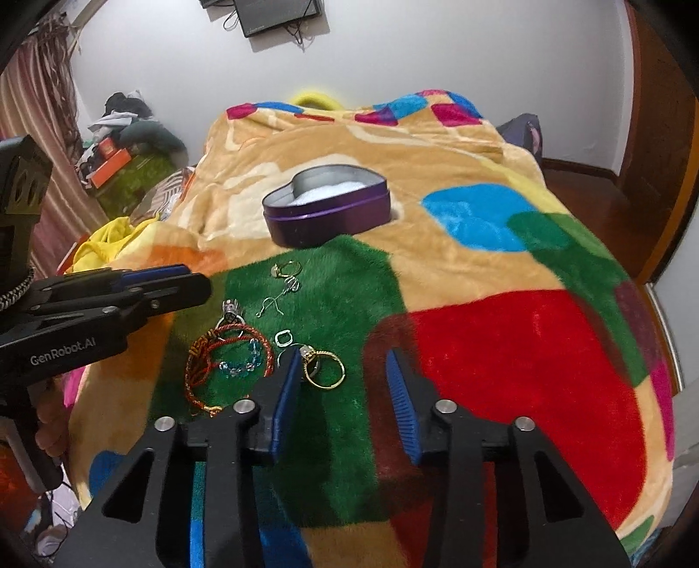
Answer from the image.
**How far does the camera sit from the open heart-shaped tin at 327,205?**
18.6 cm from the camera.

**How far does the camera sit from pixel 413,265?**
15.7 cm from the camera.

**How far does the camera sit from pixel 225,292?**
18.6 cm from the camera.

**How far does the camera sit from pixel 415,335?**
13.1 cm from the camera.

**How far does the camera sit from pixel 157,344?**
14.5 cm from the camera.

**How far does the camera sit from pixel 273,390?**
8.5 cm from the camera.

